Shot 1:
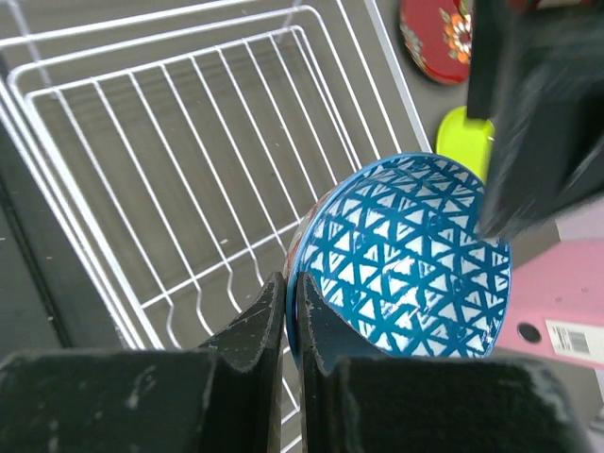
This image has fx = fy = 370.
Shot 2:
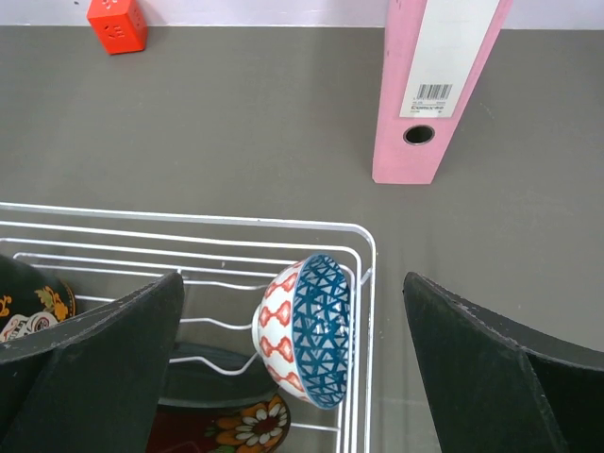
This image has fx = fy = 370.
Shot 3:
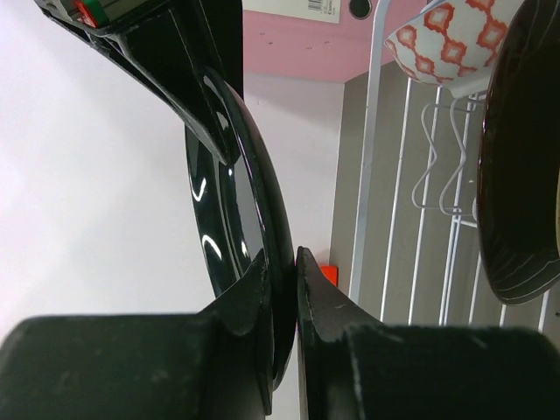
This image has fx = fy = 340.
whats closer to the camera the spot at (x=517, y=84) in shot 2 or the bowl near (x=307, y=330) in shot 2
The bowl near (x=307, y=330) in shot 2
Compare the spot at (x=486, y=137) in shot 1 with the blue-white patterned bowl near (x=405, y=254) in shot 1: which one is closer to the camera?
The blue-white patterned bowl near (x=405, y=254) in shot 1
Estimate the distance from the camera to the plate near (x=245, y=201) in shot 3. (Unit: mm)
182 millimetres
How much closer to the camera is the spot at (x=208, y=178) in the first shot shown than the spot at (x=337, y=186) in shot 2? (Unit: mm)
74 millimetres
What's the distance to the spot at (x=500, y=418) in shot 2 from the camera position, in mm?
79 millimetres
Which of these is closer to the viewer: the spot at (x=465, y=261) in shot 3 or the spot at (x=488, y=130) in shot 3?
The spot at (x=488, y=130) in shot 3
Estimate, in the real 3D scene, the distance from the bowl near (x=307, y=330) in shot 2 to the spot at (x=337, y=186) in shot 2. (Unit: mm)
198 millimetres
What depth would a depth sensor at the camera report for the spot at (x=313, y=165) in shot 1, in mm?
427 millimetres
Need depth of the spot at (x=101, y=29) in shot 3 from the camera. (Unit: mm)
112 millimetres
